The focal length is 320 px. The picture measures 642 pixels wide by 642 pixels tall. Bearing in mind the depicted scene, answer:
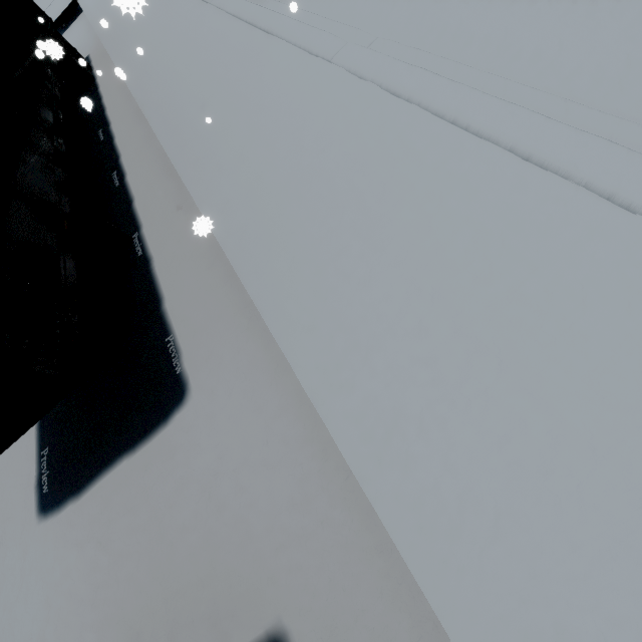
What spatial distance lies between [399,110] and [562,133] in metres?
1.52

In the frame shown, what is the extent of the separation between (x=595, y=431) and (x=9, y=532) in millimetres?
6656

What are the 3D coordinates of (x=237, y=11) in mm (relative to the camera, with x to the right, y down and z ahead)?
(-1556, -5750, 5965)

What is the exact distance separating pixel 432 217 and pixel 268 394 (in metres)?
2.28

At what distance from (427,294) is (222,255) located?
3.01 meters

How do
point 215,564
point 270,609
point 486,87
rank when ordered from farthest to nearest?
1. point 486,87
2. point 215,564
3. point 270,609

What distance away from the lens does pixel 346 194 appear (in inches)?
125

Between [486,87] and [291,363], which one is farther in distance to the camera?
[486,87]

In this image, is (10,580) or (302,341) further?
(10,580)

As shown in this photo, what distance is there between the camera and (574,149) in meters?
2.33

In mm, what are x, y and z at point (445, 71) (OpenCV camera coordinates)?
(1342, -2679, 3449)

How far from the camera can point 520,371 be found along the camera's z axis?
202 centimetres

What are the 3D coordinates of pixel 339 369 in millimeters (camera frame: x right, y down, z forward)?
(147, 385, 2539)

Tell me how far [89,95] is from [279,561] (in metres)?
13.5

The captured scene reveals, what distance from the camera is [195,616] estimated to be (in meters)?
2.83

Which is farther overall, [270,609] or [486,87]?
[486,87]

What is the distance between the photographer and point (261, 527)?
2855 millimetres

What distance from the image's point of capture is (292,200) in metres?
3.49

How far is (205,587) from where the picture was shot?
2.88 m

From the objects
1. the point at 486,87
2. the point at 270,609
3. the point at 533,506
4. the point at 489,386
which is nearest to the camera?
the point at 533,506

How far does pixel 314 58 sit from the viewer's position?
14.2 feet

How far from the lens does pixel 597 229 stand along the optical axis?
2.11 metres

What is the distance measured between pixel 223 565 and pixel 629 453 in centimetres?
315
